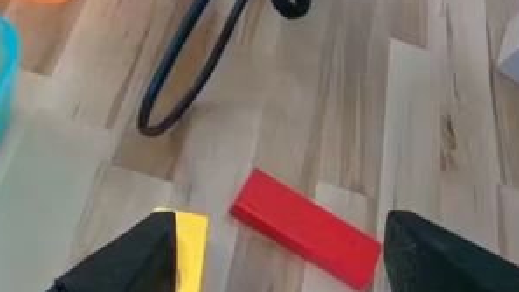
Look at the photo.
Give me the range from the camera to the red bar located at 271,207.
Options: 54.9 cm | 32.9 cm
32.9 cm
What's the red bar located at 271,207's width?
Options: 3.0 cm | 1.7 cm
3.0 cm
